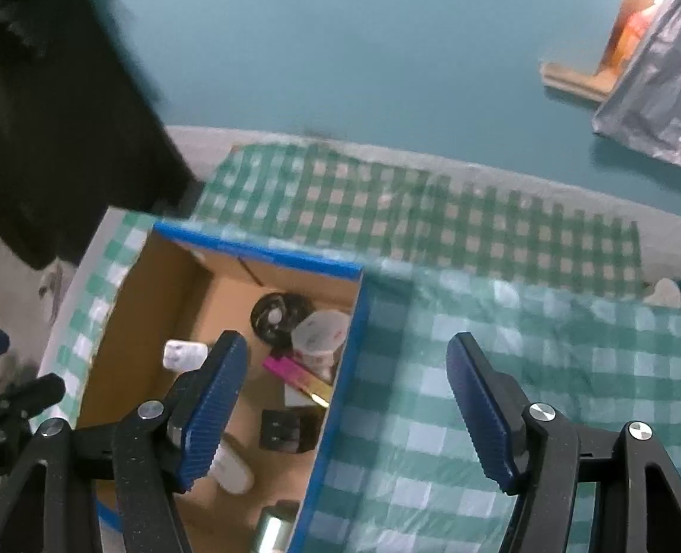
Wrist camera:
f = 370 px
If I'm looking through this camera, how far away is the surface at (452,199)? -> 32.0 inches
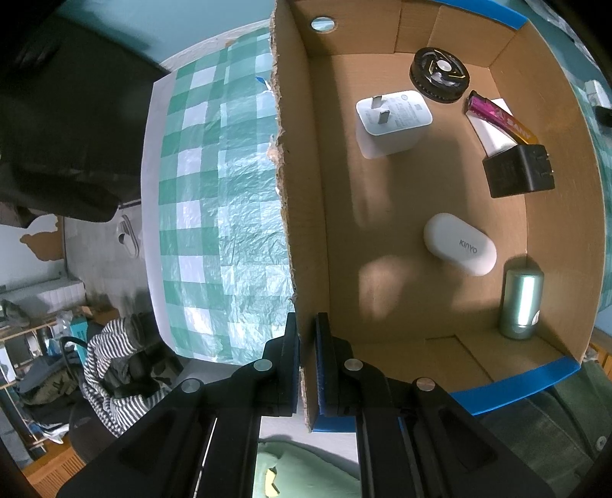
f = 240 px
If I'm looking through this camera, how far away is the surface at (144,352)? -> 27.9 inches
